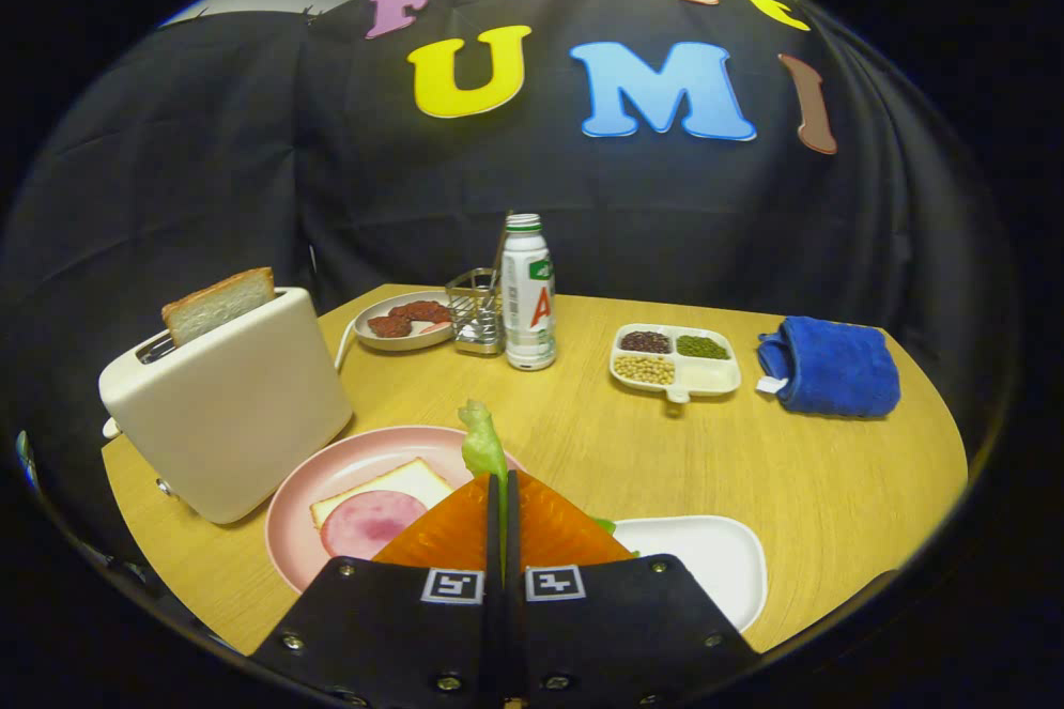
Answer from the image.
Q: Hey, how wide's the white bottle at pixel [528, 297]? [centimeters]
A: about 6.0cm
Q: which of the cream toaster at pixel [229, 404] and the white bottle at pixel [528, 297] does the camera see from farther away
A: the white bottle
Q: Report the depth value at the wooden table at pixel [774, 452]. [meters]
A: about 0.231m
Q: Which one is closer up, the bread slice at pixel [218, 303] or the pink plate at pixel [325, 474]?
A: the bread slice
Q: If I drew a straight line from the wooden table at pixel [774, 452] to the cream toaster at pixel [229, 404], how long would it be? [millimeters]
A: about 476mm
